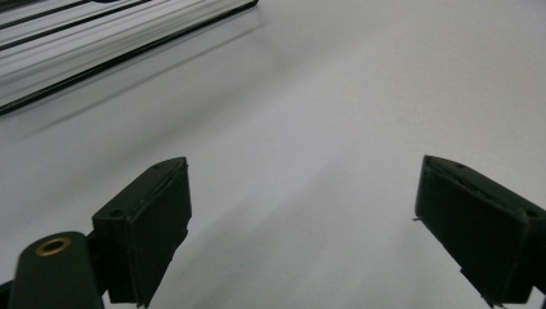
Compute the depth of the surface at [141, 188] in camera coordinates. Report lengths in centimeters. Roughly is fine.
7 centimeters.

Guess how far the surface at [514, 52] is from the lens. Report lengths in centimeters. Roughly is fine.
22 centimeters.

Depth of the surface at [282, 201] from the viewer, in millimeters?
137 millimeters.

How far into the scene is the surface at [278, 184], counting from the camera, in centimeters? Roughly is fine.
14 centimeters.

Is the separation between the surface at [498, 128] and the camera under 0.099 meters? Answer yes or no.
No.

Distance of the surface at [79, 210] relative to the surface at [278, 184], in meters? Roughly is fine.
0.09 meters.

